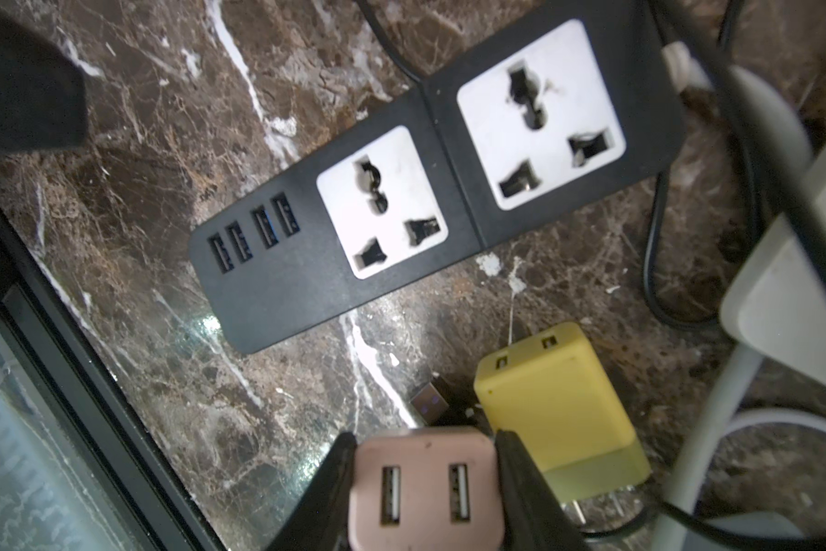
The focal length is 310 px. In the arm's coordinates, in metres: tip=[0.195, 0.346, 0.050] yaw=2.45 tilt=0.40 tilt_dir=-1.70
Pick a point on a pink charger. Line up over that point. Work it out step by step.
Pink charger: at (421, 491)
Going straight down, the gripper lands at: (430, 450)
Offset right in the image ≈ 0.003 m
Offset up in the image ≈ 0.004 m
Image right, in the arm's axes = (cos(yaw), sin(yaw)) = (cos(2.45), sin(2.45)) = (-0.770, 0.638)
Image up, in the arm's axes = (-sin(yaw), cos(yaw)) = (-0.638, -0.770)
Move = offset right * image right + offset up * image up = 0.003 * (-0.770, 0.638) + 0.004 * (-0.638, -0.770) = (-0.005, -0.001) m
Target = tip + move = (0.195, 0.346) + (-0.005, -0.001) = (0.190, 0.345) m
Distance to move = sqrt((-0.005)^2 + (-0.001)^2) = 0.005 m
Lined up before the move (within 0.02 m)? 0.005 < 0.02, so yes
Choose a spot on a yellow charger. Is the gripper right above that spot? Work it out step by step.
Yellow charger: at (552, 396)
Going straight down, the gripper lands at: (430, 450)
Offset right in the image ≈ 0.037 m
Offset up in the image ≈ 0.015 m
Image right, in the arm's axes = (cos(yaw), sin(yaw)) = (cos(2.45), sin(2.45)) = (-0.770, 0.638)
Image up, in the arm's axes = (-sin(yaw), cos(yaw)) = (-0.638, -0.770)
Move = offset right * image right + offset up * image up = 0.037 * (-0.770, 0.638) + 0.015 * (-0.638, -0.770) = (-0.038, 0.012) m
Target = tip + move = (0.195, 0.346) + (-0.038, 0.012) = (0.157, 0.358) m
Distance to move = sqrt((-0.038)^2 + 0.012^2) = 0.040 m
Lined up (within 0.02 m)? 0.040 >= 0.02, so no
